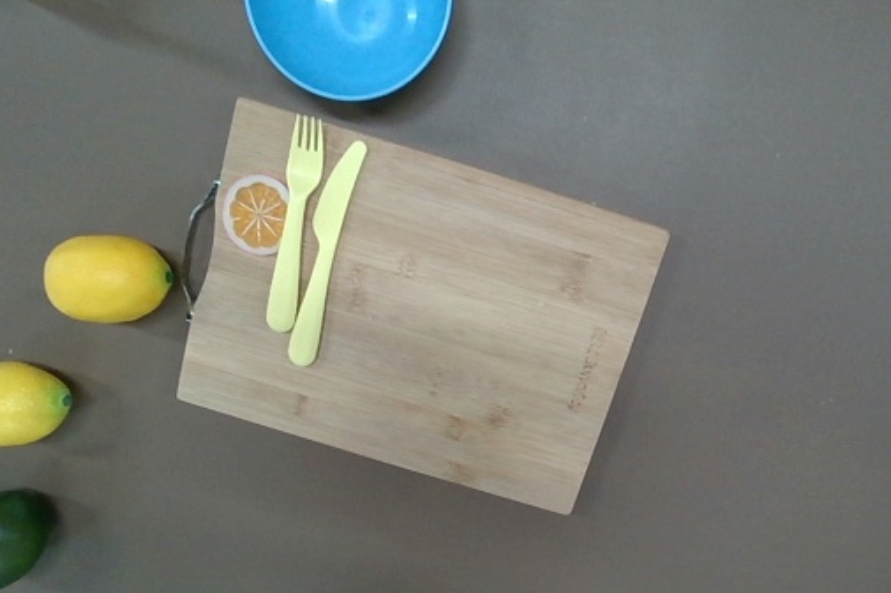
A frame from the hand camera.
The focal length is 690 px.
To centre the orange near (x=254, y=203) in the next shot, should the wrist yaw right or left?
Left.
Which direction, left or right, should a viewer glance to move from the dark green fruit near (x=0, y=533) over to the orange near (x=254, y=203) in this picture?
Right.
If rows were numbered upward starting from the bottom edge, which of the dark green fruit near (x=0, y=533) or the orange near (x=254, y=203) would be in a higher-numbered row?
The orange.
